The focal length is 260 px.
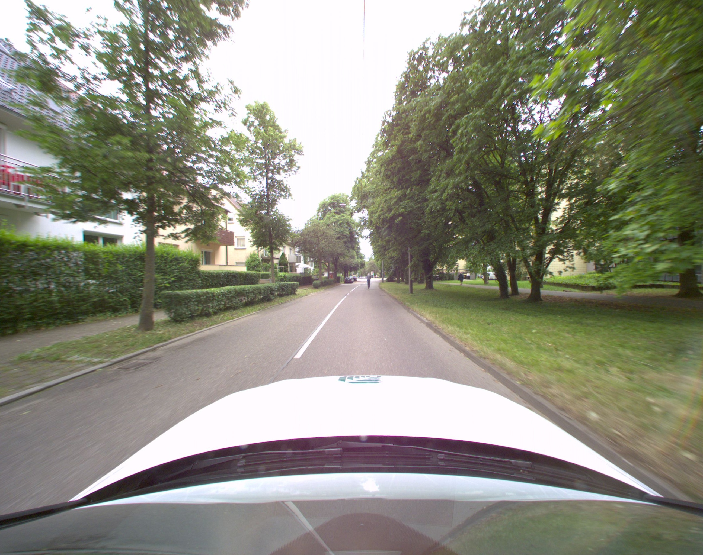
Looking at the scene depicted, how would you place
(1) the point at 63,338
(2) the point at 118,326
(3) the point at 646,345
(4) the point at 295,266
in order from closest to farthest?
(3) the point at 646,345, (1) the point at 63,338, (2) the point at 118,326, (4) the point at 295,266

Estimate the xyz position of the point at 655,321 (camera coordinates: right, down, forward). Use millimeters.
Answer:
(8442, 1276, 7416)

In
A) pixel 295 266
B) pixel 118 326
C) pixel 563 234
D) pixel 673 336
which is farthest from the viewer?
pixel 295 266

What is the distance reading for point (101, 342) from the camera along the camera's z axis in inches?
223

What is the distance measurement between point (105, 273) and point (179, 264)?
11.8 ft

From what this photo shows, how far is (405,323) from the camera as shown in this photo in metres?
8.31

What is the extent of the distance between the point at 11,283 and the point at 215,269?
1145 centimetres

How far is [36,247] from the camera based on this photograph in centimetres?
691

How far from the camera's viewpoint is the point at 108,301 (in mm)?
8999

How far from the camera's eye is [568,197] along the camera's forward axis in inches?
348

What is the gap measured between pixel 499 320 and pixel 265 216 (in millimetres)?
12923

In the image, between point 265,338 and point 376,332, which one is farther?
point 376,332

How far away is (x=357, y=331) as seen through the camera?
7338mm

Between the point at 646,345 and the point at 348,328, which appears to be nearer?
the point at 646,345

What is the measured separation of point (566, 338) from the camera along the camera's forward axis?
18.4 feet

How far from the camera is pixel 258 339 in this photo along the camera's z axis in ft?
21.2

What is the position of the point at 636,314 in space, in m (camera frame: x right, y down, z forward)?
(9.32, 1.28, 8.74)

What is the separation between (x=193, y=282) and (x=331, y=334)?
1003 centimetres

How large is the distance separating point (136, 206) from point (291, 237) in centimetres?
1122

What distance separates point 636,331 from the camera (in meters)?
6.20

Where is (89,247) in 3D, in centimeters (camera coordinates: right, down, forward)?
(-847, -90, 837)

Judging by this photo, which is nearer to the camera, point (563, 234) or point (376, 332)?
point (376, 332)

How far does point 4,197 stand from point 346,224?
148 feet
